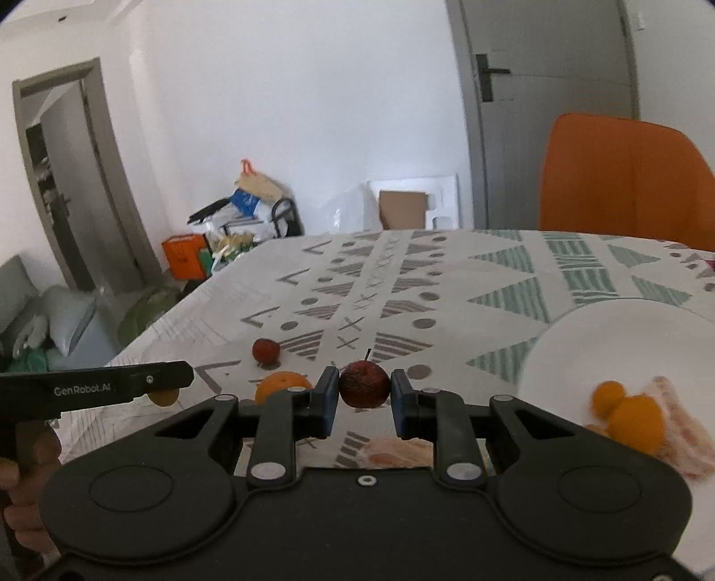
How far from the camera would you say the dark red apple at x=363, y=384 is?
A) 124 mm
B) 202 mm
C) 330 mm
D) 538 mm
A) 124 mm
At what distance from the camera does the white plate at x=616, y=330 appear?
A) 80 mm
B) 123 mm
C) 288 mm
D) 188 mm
D) 188 mm
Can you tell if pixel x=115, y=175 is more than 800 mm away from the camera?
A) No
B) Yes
B) Yes
